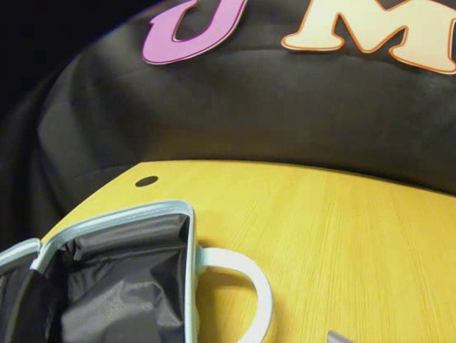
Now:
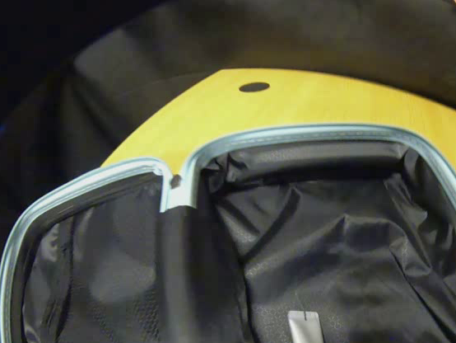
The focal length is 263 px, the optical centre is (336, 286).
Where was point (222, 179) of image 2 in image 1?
[70, 258]
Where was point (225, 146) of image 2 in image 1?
[72, 233]
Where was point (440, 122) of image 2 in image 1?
[295, 187]
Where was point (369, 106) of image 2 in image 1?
[224, 187]
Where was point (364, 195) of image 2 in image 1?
[154, 264]
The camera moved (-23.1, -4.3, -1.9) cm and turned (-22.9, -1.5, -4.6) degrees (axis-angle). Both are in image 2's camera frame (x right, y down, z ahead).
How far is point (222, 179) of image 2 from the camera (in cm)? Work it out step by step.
Same point in image 1: (70, 258)
Lens distortion: too large to triangulate
Depth by eye ~ 19.8 cm
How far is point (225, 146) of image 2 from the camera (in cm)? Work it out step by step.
Same point in image 1: (72, 233)
Lens distortion: too large to triangulate
Depth by eye ~ 17.3 cm
